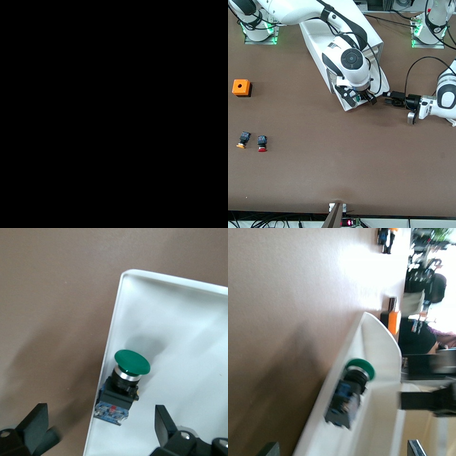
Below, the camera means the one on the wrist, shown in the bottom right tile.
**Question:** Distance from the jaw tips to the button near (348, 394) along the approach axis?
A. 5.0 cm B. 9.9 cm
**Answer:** B

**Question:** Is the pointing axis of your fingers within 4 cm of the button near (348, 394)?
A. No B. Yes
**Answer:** B

